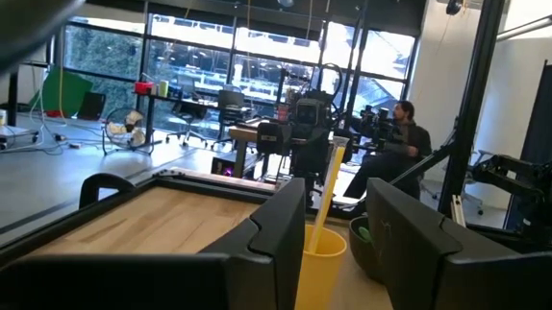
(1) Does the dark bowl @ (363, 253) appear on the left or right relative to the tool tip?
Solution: Right, that's it.
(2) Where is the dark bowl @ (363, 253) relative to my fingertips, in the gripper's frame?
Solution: You'd move 0.075 m right, 0.283 m down and 0.306 m forward.
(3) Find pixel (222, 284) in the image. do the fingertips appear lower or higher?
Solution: In the image, the fingertips appear higher than pixel (222, 284).
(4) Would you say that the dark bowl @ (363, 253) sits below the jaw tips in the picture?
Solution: Yes.
